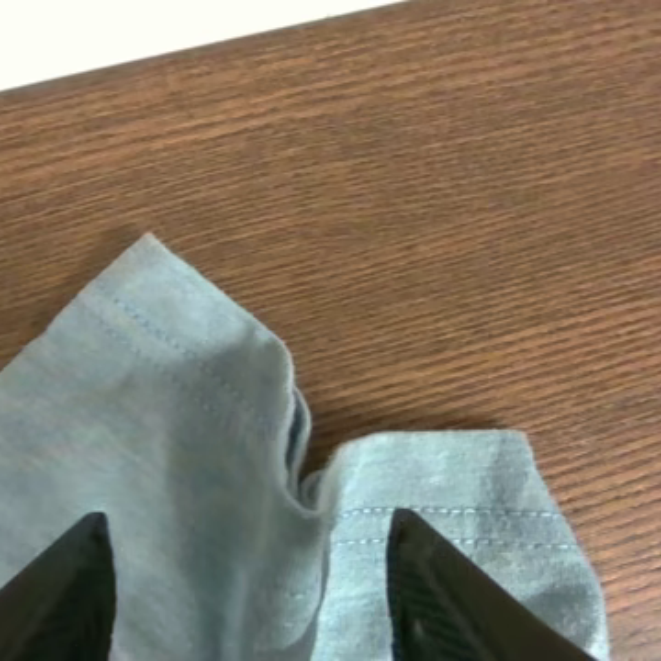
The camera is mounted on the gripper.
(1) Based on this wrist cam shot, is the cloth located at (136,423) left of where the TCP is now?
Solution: Yes
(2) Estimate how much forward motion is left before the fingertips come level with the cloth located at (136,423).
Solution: 3.4 centimeters
